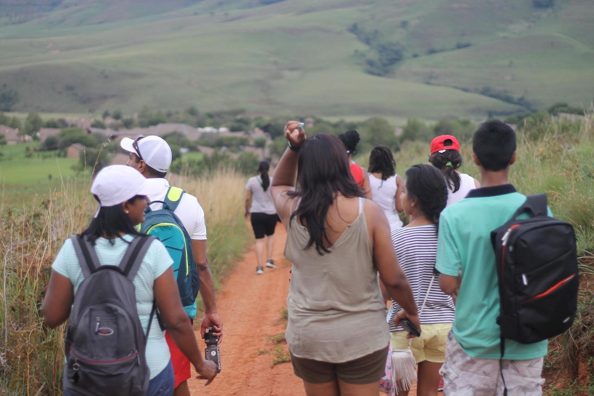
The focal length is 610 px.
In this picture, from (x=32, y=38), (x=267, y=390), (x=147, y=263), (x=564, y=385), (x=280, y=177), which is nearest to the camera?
(x=147, y=263)

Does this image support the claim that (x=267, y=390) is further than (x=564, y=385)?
Yes

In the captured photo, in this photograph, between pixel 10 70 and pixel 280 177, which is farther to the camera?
pixel 10 70

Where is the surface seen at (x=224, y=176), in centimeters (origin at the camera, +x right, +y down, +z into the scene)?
(-233, -70, 1978)

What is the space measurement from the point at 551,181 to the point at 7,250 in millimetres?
5961

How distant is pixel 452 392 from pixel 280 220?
1272 mm

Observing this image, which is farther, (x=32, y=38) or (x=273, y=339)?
(x=32, y=38)

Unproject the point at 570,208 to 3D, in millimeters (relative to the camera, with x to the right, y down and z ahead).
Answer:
(2690, 105, 6039)

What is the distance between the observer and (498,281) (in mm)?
2842

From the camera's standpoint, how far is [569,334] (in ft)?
15.7

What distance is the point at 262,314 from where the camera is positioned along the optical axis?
28.7 ft

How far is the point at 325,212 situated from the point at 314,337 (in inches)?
25.0

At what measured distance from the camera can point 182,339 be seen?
9.89 feet

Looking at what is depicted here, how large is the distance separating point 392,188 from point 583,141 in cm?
455

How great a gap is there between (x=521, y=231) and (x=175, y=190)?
2207 mm

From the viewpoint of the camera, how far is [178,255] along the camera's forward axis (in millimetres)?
3615

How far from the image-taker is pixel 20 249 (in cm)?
562

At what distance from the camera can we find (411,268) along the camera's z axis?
3.77 m

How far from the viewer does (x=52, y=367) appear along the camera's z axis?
473cm

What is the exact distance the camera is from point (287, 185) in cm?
343

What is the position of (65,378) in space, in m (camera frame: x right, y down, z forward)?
(-1.06, 0.83, 2.81)

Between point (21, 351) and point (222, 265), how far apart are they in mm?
7417

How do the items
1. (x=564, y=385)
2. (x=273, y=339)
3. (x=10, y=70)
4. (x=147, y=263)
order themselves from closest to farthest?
1. (x=147, y=263)
2. (x=564, y=385)
3. (x=273, y=339)
4. (x=10, y=70)
